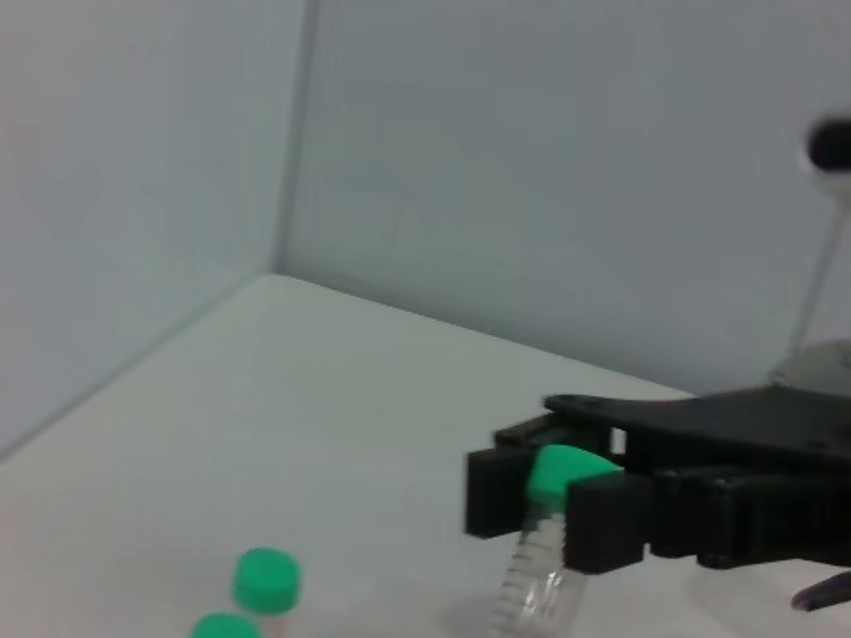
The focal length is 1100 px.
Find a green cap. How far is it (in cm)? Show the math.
Position in the image: (267, 579)
Endpoints: (235, 576), (299, 587)
Size in the image = √((299 - 235)² + (587 - 576)²) = 65 px
Real size ≈ 2.0 cm
Depth = focal length · real size / size in the image = 1100 · 2.0 / 65 = 33.8 cm
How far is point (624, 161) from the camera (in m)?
0.77
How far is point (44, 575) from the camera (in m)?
0.50
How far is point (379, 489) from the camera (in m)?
0.61
